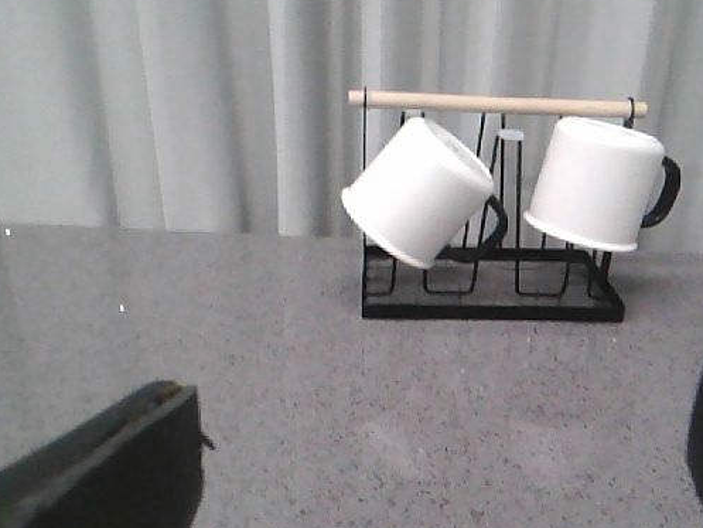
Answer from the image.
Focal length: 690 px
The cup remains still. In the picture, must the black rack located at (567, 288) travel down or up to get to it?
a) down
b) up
b

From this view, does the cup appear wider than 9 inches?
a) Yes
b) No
b

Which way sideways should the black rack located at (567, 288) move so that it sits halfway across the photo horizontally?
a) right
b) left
b

